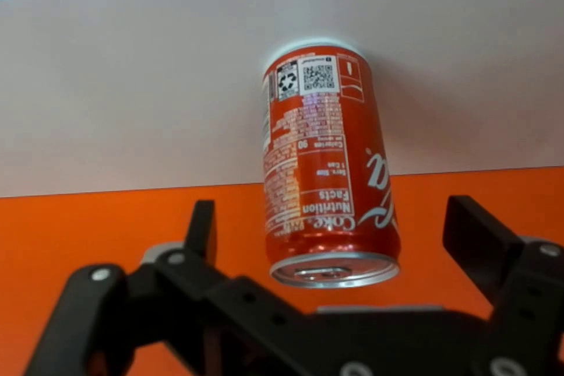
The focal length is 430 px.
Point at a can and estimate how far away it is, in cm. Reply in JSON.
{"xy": [323, 153], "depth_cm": 18.3}
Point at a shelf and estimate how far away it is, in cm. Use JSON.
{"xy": [77, 95], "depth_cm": 25.7}
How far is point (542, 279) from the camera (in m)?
0.098
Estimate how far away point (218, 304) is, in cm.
9.1
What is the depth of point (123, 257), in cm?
35.4
